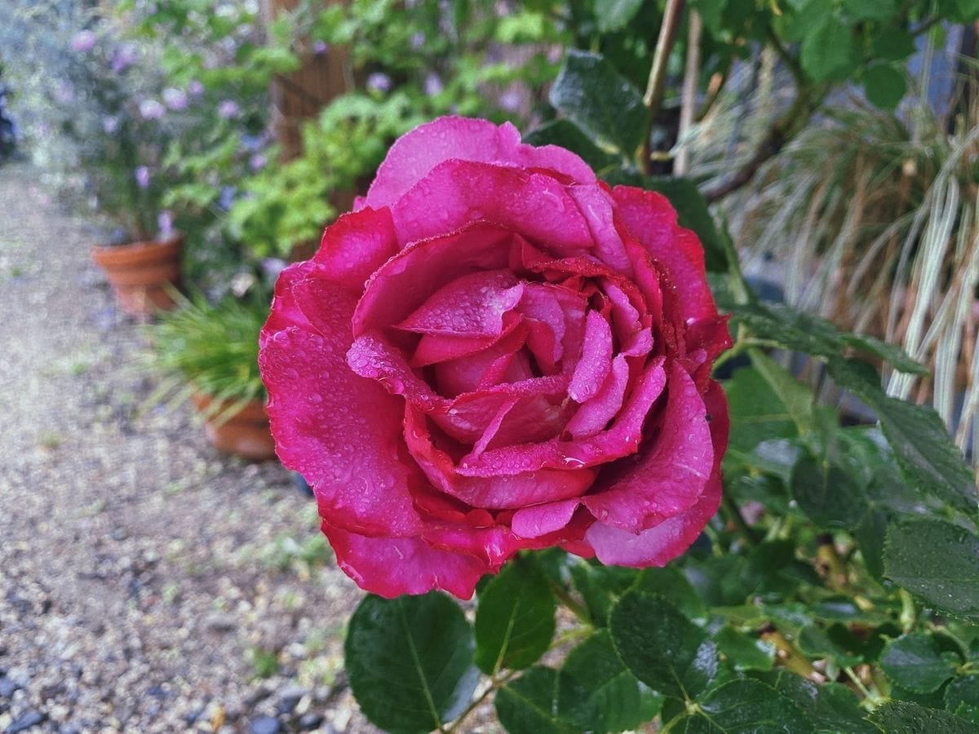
- Could you check which is nearer to the camera, the green leaf near [816, 334] or the outer rose petal near [334, 414]?
- The outer rose petal.
- What width must the gripper clear to close on the rose bloom?
- About 3.9 inches.
- What is the maximum extent of the outer rose petal near [334, 414]?
- About 2.2 inches.
- Say which is more distant from the camera: the twig near [689, 91] or the rose bloom.
- The twig.
